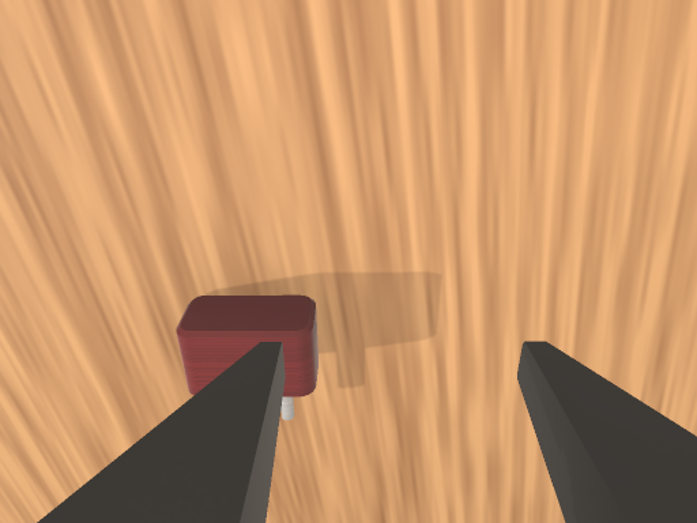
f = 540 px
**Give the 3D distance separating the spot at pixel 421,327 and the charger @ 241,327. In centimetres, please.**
Around 6.0 centimetres

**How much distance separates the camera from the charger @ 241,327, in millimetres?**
Around 159 millimetres

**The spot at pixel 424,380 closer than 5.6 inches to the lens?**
No

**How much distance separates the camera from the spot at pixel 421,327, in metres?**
Around 0.181 metres

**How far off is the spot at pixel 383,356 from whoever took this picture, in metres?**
Around 0.187 metres

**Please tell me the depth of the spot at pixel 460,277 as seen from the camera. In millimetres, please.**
Around 171 millimetres

